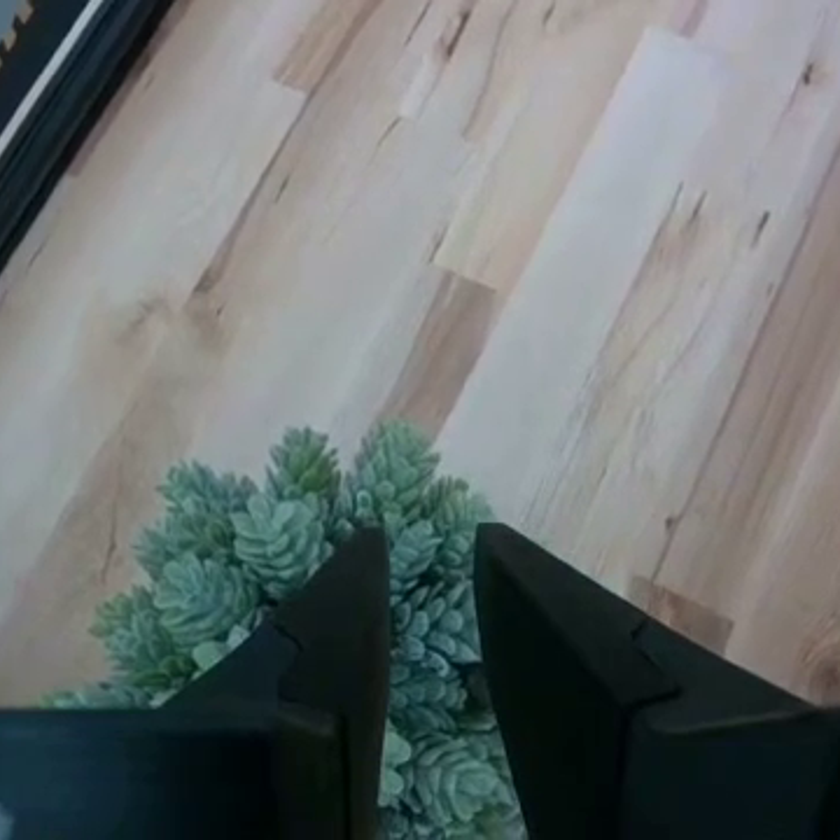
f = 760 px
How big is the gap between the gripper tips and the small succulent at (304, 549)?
around 74 mm

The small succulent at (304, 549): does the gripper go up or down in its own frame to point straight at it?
down

